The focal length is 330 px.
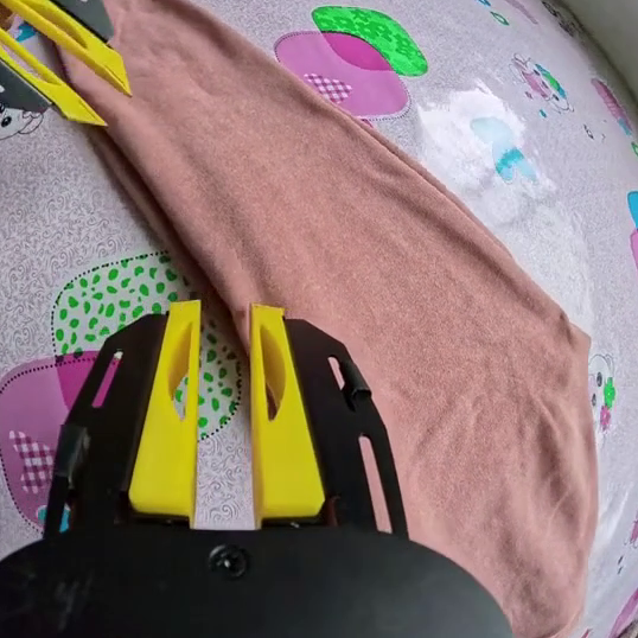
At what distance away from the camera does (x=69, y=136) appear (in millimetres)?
217

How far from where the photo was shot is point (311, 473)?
69 mm

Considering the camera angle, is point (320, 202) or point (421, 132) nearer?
point (320, 202)

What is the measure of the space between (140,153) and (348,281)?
18.7 cm

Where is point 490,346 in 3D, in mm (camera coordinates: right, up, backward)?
(149, -24, -275)

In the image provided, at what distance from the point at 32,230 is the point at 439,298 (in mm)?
343

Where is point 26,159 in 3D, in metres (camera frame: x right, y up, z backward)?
(-0.261, 0.151, -0.203)

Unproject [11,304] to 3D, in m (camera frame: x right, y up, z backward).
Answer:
(-0.241, 0.010, -0.187)

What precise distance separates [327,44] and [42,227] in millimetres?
366

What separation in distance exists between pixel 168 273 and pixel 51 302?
99 mm

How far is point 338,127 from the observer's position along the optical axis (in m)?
0.27

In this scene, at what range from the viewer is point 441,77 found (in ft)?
1.16

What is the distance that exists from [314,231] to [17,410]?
27.2 cm

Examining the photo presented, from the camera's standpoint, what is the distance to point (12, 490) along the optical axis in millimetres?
168

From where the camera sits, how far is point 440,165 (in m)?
0.32

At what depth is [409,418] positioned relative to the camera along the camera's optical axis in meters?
0.25

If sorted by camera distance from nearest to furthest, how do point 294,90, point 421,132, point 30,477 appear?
1. point 30,477
2. point 294,90
3. point 421,132

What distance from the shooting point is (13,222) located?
19.4 centimetres

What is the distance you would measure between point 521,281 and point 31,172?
45.8 cm

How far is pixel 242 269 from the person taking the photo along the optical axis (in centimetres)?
21.5

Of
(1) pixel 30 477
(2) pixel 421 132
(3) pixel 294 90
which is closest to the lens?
(1) pixel 30 477

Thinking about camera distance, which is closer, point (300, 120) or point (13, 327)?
point (13, 327)
